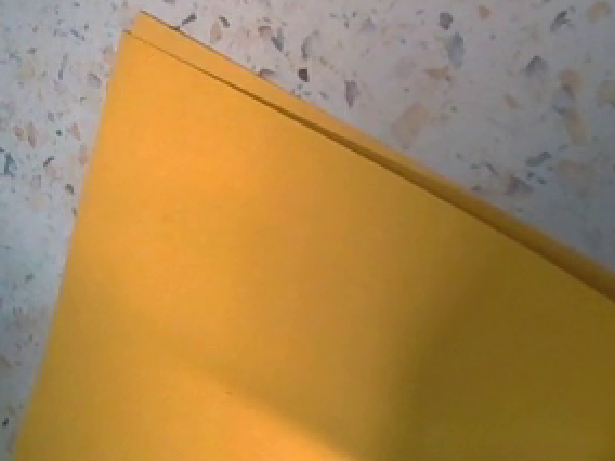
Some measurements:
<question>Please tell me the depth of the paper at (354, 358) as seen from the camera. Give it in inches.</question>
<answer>4.1 in</answer>
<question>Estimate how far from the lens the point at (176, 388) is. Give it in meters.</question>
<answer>0.123 m</answer>
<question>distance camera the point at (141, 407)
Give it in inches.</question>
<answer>5.0 in</answer>
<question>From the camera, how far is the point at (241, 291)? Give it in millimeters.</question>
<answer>114 mm</answer>
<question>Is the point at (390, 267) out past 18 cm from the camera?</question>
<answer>no</answer>
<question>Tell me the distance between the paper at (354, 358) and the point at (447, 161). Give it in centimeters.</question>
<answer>2.7 cm</answer>
